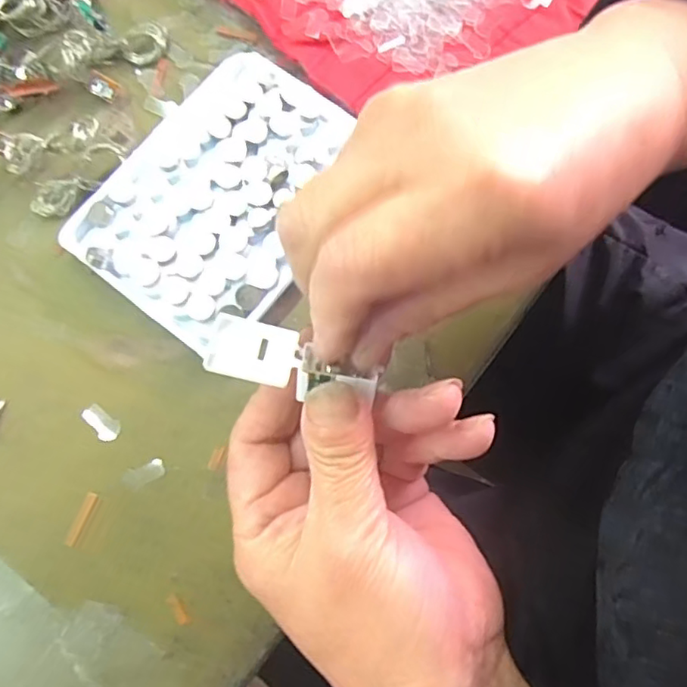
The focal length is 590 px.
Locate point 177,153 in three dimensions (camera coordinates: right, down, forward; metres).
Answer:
(-0.077, -0.088, 0.275)

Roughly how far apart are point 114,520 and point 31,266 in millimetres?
122

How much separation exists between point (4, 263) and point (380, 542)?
216 millimetres

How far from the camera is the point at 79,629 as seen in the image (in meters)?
0.232

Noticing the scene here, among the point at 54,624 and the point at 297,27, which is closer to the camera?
the point at 54,624

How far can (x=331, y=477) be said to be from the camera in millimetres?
180

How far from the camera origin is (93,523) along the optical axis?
0.243 m

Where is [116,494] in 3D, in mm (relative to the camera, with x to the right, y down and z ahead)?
(-94, 63, 246)

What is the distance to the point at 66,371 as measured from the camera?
260 mm

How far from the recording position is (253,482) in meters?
0.198

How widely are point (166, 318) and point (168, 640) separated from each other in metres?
0.129

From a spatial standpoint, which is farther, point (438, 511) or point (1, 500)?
point (1, 500)

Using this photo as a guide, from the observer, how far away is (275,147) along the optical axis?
275 mm

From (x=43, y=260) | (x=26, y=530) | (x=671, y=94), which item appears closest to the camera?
(x=671, y=94)

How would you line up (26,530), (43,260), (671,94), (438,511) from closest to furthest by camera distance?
(671,94) < (438,511) < (26,530) < (43,260)

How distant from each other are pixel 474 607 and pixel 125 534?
0.141 metres

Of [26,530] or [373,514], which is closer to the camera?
[373,514]

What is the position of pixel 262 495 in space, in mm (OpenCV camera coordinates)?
(-27, 50, 196)

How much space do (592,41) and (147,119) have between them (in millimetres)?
208

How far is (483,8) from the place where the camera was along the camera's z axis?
0.993ft

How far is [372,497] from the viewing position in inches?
7.13

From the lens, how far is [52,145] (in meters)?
0.268

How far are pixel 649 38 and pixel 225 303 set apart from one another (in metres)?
0.175
